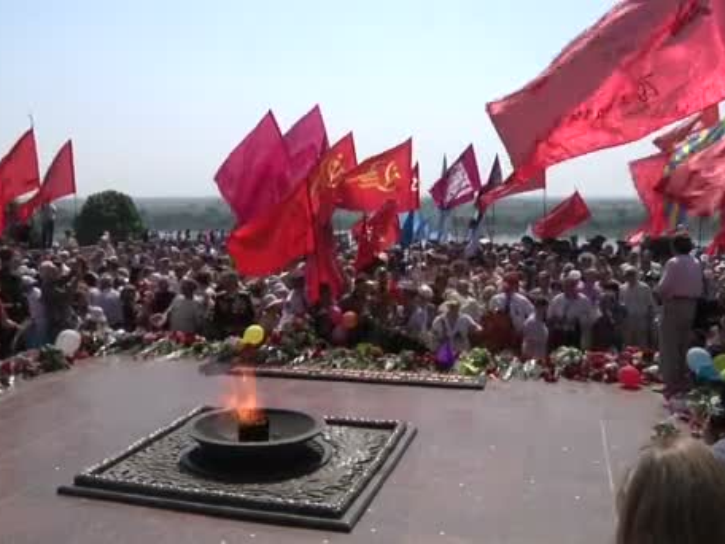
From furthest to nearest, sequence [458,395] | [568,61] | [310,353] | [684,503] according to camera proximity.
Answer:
1. [310,353]
2. [458,395]
3. [568,61]
4. [684,503]

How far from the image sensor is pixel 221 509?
5.24m

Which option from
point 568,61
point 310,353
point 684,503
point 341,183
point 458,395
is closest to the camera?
point 684,503

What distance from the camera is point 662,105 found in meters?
6.33

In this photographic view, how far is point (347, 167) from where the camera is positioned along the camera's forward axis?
513 inches

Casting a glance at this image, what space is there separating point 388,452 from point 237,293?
545 centimetres

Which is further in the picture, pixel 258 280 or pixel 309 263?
pixel 258 280

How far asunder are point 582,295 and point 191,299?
5.36 meters

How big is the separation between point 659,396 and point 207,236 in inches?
1239

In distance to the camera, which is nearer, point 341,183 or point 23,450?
point 23,450

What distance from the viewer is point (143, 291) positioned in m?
13.9

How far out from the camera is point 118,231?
34.7 metres

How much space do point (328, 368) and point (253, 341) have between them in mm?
945

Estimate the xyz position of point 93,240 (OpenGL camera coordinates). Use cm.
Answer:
(-1150, 132, -3450)

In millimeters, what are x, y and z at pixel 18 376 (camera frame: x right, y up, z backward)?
(-3889, -1177, -9126)

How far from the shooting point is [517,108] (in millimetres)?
6304

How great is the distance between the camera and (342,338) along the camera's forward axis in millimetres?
10436

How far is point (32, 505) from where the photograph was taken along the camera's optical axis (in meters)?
5.36

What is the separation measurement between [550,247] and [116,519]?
1797cm

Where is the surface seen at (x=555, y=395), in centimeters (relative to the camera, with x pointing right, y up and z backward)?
(200, -128, -842)

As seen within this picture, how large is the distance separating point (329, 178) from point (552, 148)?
6.08m

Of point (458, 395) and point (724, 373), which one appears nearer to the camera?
point (724, 373)

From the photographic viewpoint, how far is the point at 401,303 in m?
11.1
